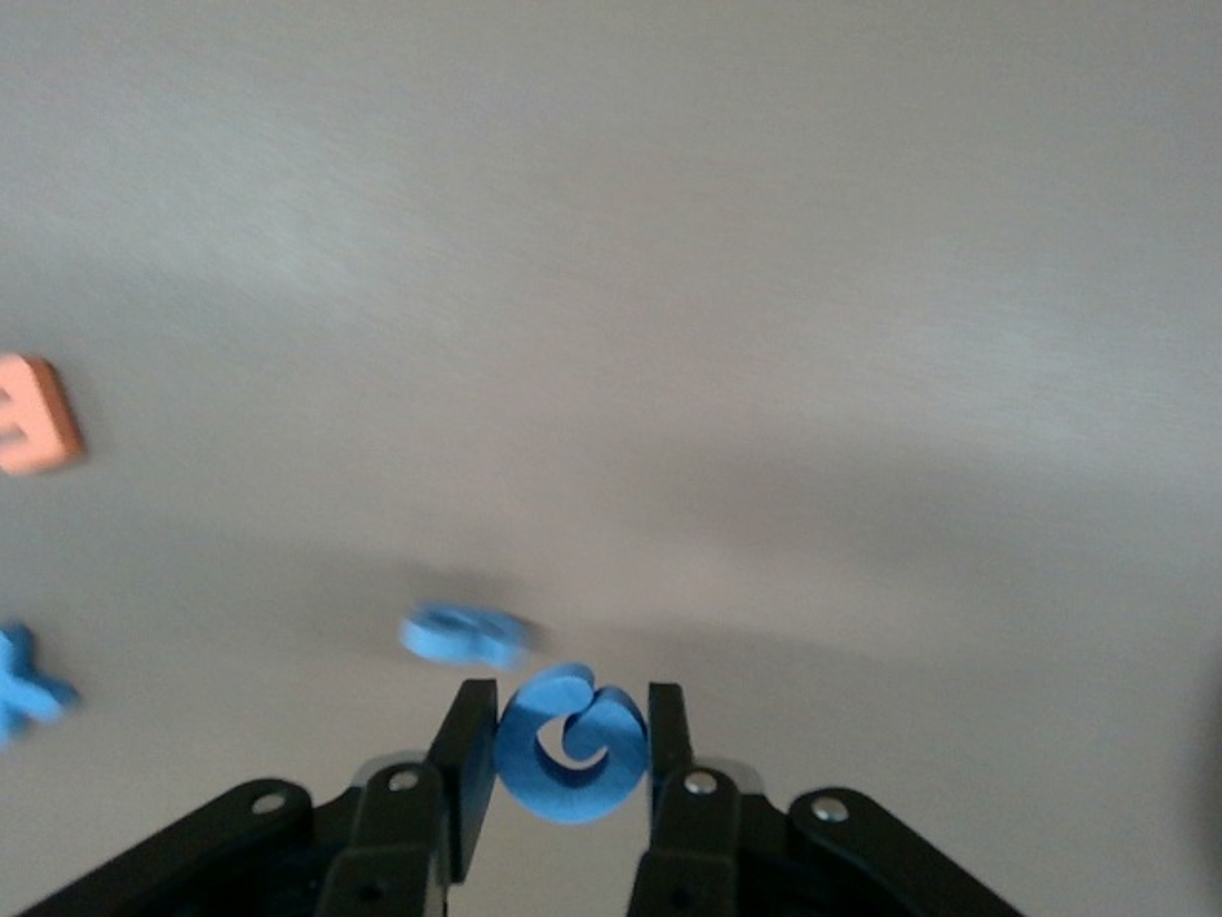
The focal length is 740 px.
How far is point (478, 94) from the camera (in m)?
0.206
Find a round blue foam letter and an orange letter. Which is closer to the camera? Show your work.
Round blue foam letter: at (569, 747), depth: about 15.3 cm
Orange letter: at (33, 413), depth: about 20.9 cm
Comparison: 15.3 < 20.9
Answer: round blue foam letter
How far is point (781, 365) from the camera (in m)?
0.217
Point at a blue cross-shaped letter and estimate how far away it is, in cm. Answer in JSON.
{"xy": [29, 690], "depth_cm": 22.2}
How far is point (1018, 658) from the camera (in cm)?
23.1
